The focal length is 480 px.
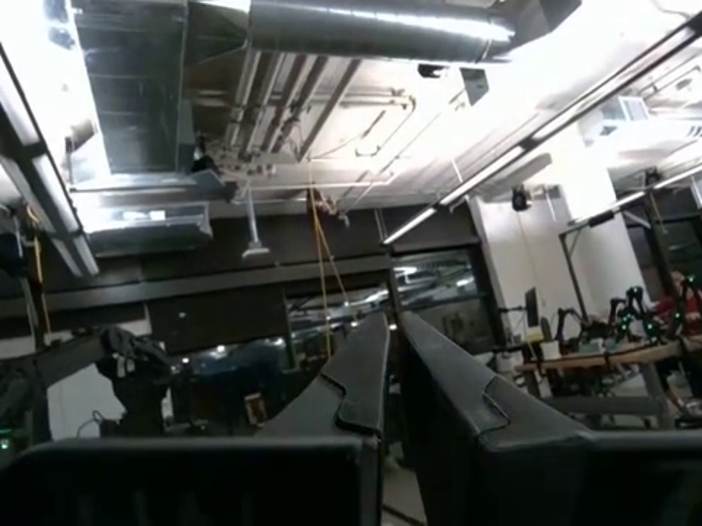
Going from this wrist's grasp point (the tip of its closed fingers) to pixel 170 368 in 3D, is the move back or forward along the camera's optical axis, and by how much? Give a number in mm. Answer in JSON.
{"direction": "forward", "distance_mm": 630}

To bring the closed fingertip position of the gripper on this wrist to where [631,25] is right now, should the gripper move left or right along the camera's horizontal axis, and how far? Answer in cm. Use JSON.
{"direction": "right", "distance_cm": 151.0}

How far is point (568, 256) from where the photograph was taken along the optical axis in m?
4.801

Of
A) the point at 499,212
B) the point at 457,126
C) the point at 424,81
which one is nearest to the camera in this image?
the point at 424,81

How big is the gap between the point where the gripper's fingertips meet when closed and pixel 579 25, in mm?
2980

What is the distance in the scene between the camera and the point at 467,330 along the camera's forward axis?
204.67 inches

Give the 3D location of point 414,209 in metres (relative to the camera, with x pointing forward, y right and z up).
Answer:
(5.423, 0.728, 0.610)

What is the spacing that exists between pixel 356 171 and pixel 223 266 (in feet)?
5.383

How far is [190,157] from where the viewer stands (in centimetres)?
335.9

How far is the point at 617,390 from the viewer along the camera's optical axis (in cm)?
365.2

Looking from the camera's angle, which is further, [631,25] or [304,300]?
[304,300]

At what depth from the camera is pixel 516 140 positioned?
148.33 inches

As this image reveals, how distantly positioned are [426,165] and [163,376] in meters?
4.072

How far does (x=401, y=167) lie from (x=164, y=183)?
2.106m

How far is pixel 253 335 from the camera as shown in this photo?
4.727m

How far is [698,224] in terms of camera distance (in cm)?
497.0

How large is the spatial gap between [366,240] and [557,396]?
2.480 m

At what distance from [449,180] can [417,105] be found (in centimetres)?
142.8

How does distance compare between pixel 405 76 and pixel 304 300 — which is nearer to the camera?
pixel 405 76

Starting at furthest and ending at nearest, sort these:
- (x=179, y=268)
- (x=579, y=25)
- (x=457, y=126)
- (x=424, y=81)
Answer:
1. (x=179, y=268)
2. (x=457, y=126)
3. (x=424, y=81)
4. (x=579, y=25)

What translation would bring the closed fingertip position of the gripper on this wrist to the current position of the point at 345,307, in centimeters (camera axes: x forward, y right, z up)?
(493.9, -6.4, -45.4)

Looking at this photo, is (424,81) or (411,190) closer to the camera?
(424,81)

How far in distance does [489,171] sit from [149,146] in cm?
273.8

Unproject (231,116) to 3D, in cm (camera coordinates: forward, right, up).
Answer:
(332.1, -83.3, 102.9)

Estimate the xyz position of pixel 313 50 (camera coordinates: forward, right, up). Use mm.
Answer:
(2203, -173, 992)

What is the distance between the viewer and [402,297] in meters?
5.238

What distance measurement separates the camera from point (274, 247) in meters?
4.991
